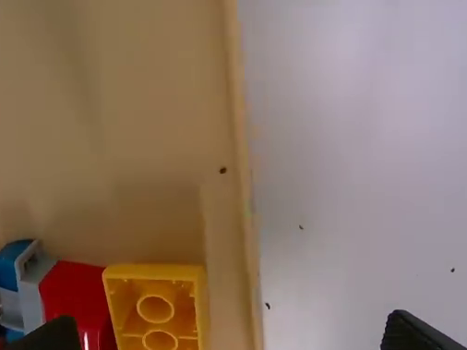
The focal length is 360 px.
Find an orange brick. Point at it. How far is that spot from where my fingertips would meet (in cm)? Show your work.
Where the fingertips would meet: at (232, 332), depth ~ 9.5 cm
Orange brick: at (154, 338), depth ~ 13.7 cm
Ahead = object depth - fingertip depth = 13.7 - 9.5 = 4.2 cm
Right of the fingertips ~ -2.9 cm
Down from the fingertips ~ 1.8 cm
Straight-line distance = sqrt(ahead**2 + right**2 + down**2) = sqrt(4.2**2 + (-2.9)**2 + 1.8**2) = 5.4 cm
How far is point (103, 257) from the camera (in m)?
0.145
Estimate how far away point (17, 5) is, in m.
0.107
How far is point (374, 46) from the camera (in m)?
0.107
